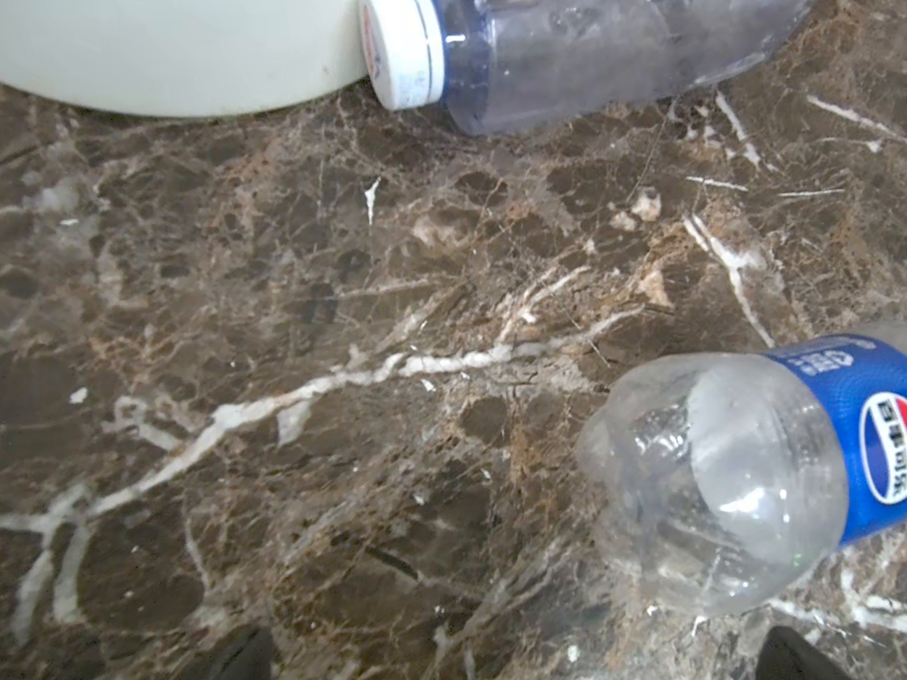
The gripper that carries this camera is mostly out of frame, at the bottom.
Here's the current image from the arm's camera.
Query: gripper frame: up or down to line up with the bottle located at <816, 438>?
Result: up
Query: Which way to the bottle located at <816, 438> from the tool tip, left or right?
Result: right
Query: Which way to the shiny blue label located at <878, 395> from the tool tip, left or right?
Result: right
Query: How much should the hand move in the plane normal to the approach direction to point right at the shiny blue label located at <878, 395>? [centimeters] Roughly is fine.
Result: 10 to the right / 3 up
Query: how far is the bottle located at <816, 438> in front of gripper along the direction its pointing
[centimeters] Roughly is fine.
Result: 4
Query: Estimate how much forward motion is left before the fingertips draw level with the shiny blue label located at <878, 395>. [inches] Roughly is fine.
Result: 2
